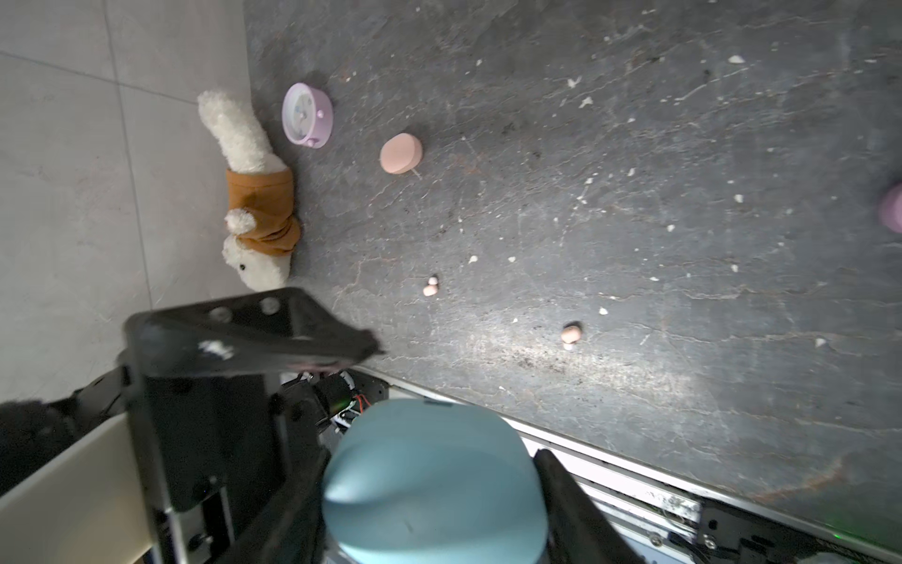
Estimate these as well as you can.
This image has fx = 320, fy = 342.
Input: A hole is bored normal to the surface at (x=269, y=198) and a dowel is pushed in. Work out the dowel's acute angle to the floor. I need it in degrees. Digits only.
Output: 3
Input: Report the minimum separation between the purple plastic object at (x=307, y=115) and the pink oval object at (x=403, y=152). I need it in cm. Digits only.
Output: 13.0
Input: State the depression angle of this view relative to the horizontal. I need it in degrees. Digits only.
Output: 59
